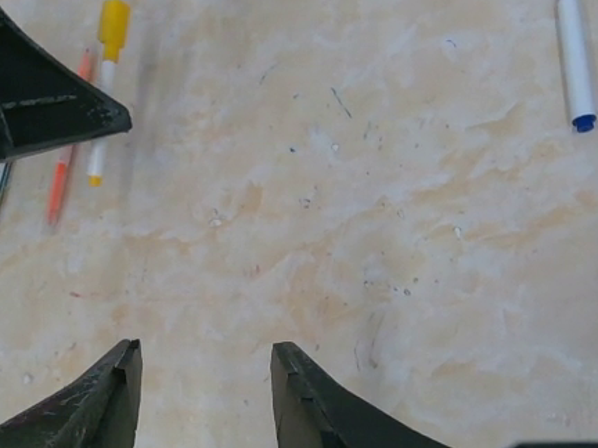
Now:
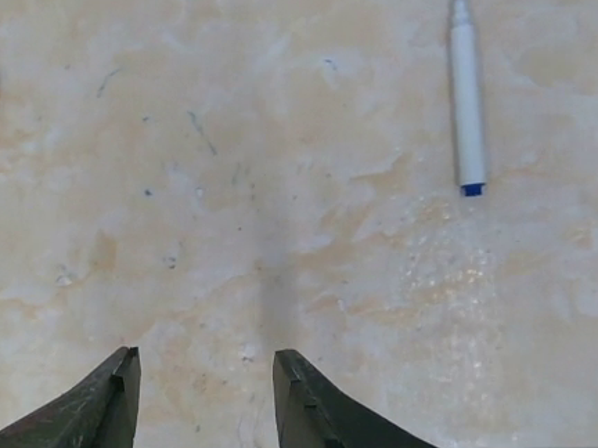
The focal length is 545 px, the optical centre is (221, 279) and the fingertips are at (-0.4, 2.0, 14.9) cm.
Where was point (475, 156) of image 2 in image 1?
[584, 95]
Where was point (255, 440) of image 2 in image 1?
[371, 358]
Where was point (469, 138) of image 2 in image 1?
[578, 81]
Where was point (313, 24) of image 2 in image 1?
[437, 16]
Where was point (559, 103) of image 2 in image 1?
out of view
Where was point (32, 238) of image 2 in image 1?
[194, 190]
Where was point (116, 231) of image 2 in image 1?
[263, 181]
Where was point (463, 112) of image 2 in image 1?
[570, 62]
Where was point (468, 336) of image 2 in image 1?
[586, 256]
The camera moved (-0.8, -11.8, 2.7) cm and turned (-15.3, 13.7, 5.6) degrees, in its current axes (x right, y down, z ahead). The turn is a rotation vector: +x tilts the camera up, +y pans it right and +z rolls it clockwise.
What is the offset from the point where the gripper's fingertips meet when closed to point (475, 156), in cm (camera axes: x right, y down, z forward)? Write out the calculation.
In image 1: (584, 95)
Lens distortion: small
Corrected for the turn = (584, 95) rotated by (15.3, -13.7, -5.6) degrees = (428, -83)
Disparity in y = -83 − 156 = -239 px
Pixels from centre = -83 − 279 = -362 px
Depth = (focal length × move down − pixels from centre × move ahead) / disparity = (545 × (-11.8) − (-362) × 2.7) / (-239) = (-6431 − (-977.4)) / (-239) = -5453.6 / (-239) = 22.8 cm
Right of the camera ≈ 10.8 cm
Down from the camera ≈ -5.2 cm
From the fingertips = (right, down, depth) − fingertips = (10.8, -5.2, 22.8) − (-0.4, 2.0, 14.9) = (11.2, -7.2, 7.9) cm
Between the fingers? no
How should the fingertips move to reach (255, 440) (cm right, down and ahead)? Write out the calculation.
In image 1: (371, 358)
Lens distortion: small
Corrected for the turn = (371, 358) rotated by (15.3, -13.7, -5.6) degrees = (236, 203)
Disparity in y = 203 − 440 = -237 px
Pixels from centre = 203 − 279 = -76 px
Depth = (focal length × move down − pixels from centre × move ahead) / disparity = (545 × (-11.8) − (-76) × 2.7) / (-237) = (-6431 − (-205.2)) / (-237) = -6225.8 / (-237) = 26.3 cm
Right of the camera = (x − centre x) × depth / focal length = (255 − 221) × 26.3 / 545 = 1.6 cm
Down from the camera = (y − centre y) × depth / focal length = (440 − 279) × 26.3 / 545 = 7.8 cm
From the fingertips = (right, down, depth) − fingertips = (1.6, 7.8, 26.3) − (-0.4, 2.0, 14.9) = (2.0, 5.8, 11.4) cm
Between the fingers? no
